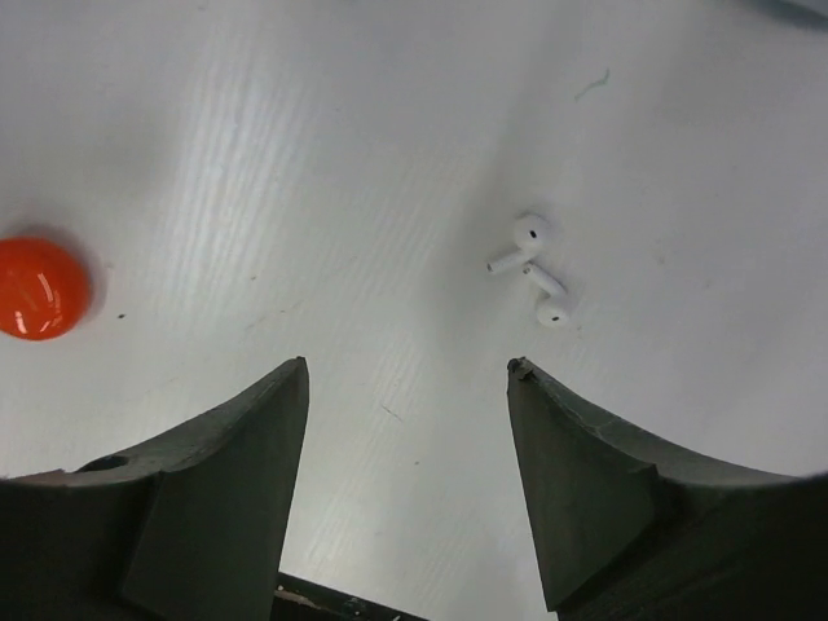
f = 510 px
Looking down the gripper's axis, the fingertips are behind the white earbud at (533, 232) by 0.087 m.
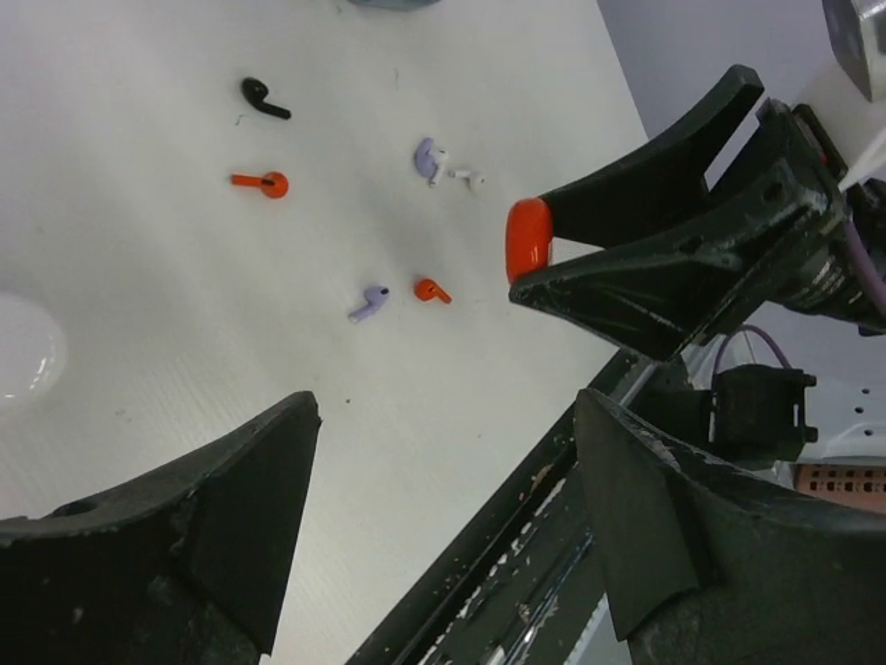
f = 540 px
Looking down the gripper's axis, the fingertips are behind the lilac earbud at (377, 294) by 0.162 m.
